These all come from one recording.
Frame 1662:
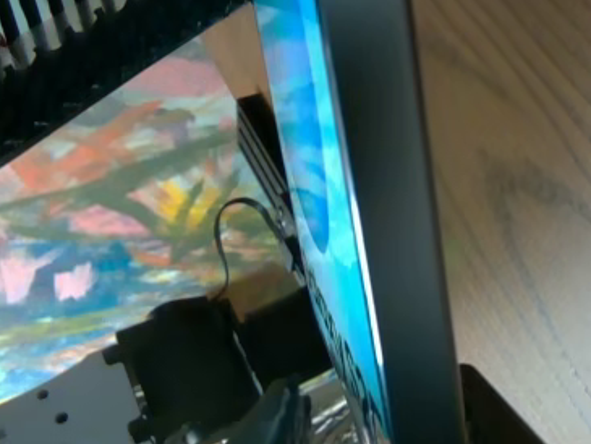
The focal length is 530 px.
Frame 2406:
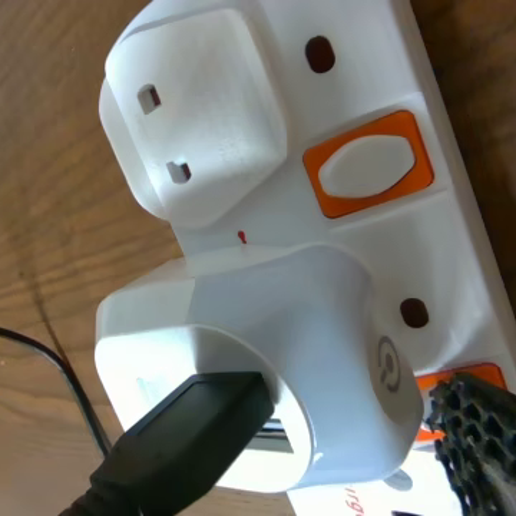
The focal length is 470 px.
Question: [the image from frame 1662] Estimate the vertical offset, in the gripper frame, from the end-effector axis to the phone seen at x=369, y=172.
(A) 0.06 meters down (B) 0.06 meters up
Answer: (B)

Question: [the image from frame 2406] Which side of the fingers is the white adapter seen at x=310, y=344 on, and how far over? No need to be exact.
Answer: 0.02 meters right

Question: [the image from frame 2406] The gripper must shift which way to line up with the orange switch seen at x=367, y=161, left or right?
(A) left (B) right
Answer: (B)

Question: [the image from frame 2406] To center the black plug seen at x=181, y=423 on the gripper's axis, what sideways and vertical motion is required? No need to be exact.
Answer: 0.00 meters left, 0.02 meters up

